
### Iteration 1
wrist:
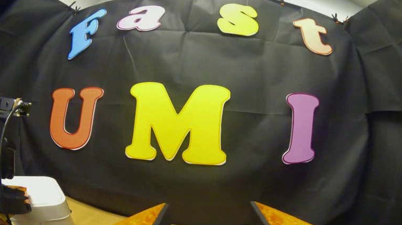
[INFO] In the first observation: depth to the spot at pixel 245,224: 0.55 m.

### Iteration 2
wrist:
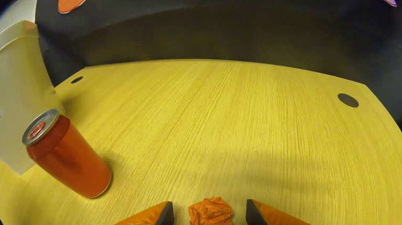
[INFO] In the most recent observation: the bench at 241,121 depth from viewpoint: 0.24 m.

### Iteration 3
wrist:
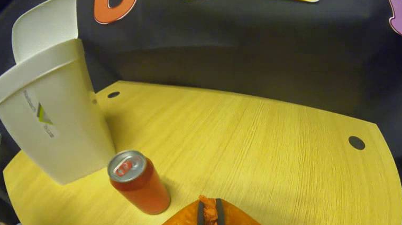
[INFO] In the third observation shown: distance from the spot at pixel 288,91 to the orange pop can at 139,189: 0.46 m.
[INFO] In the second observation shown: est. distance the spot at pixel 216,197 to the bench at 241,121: 0.14 m.
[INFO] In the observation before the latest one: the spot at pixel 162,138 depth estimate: 0.23 m.
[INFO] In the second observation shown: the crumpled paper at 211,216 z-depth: 0.12 m.
